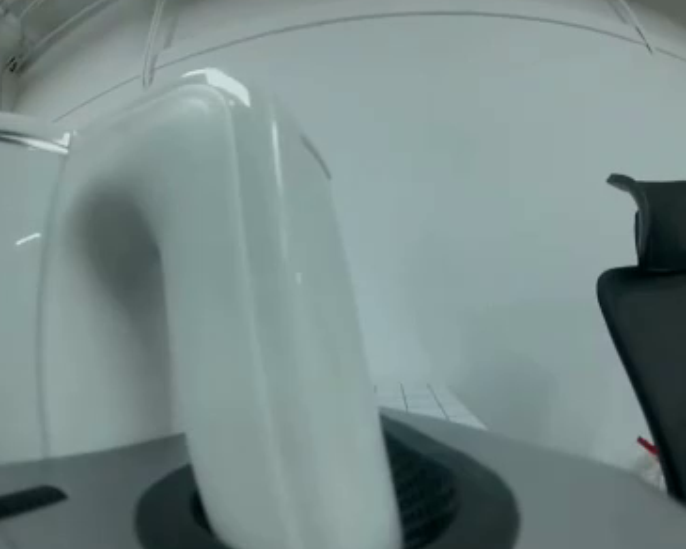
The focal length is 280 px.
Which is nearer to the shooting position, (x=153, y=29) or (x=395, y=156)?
(x=395, y=156)

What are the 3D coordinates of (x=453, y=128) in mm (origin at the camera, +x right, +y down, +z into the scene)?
(359, -464, 820)

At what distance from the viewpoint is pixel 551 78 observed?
819mm

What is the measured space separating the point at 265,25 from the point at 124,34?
99.2 centimetres

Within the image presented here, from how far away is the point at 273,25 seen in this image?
3.111 feet

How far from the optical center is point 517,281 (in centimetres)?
74.4

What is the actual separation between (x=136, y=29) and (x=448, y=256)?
201.3cm

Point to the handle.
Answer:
(262, 335)

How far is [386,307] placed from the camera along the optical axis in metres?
0.77

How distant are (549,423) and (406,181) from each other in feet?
2.74

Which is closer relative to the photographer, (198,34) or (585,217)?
(585,217)

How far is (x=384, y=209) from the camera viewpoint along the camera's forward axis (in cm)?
80.3

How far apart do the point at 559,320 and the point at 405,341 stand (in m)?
0.47

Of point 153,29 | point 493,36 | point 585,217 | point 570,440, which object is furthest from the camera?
point 153,29

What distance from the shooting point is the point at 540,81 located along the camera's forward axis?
82.0 centimetres

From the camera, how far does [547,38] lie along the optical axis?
844 millimetres

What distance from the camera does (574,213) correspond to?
0.75 meters

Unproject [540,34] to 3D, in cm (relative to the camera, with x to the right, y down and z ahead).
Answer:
(85.8, -101.2, 84.9)
